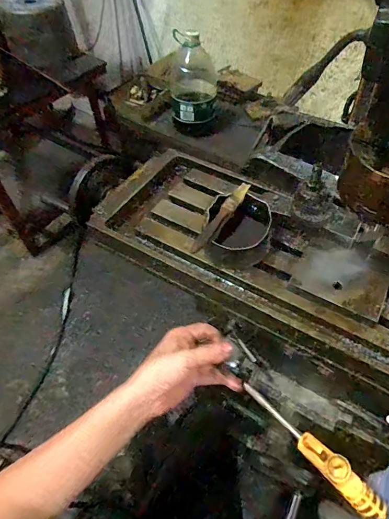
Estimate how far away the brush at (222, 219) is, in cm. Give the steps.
Edge pixels: (247, 183), (193, 253)
Physical size across the view ≈ 13.1 cm
Size in pixels = √((247 − 193)² + (253 − 183)²) = 88 px
Focal length ≈ 380 px
Distance = focal length × physical size / size in pixels = 380 × 13.1 / 88 = 56.6 cm
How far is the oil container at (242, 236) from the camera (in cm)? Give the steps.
Edge pixels: (246, 194), (246, 268)
Physical size across the view ≈ 11.7 cm
Size in pixels = 268 − 194 = 74 px
Distance = focal length × physical size / size in pixels = 380 × 11.7 / 74 = 60.1 cm
